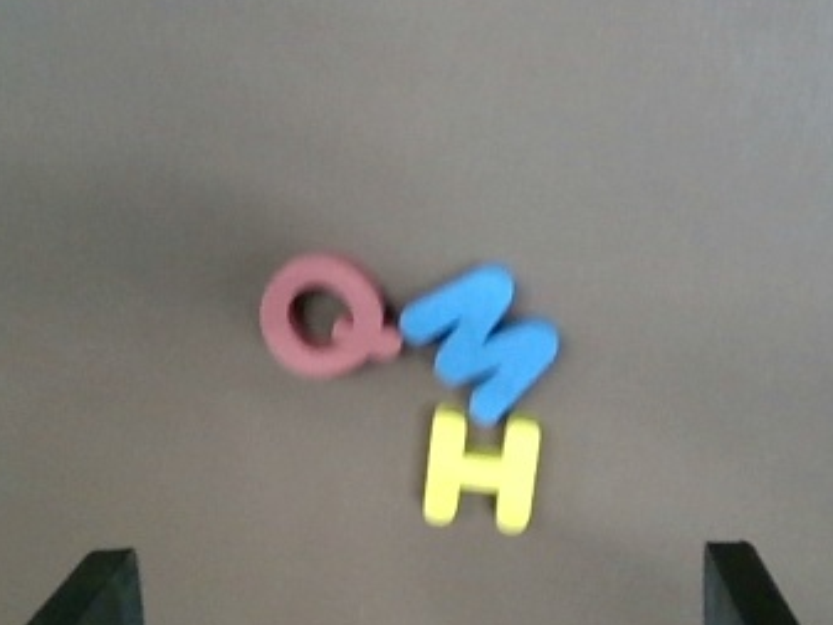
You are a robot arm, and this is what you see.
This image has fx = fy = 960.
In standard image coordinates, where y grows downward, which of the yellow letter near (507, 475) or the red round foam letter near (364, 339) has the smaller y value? the red round foam letter
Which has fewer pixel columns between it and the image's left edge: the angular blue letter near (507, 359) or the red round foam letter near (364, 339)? the red round foam letter
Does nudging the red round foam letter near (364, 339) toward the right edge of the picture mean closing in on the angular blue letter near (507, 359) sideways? yes
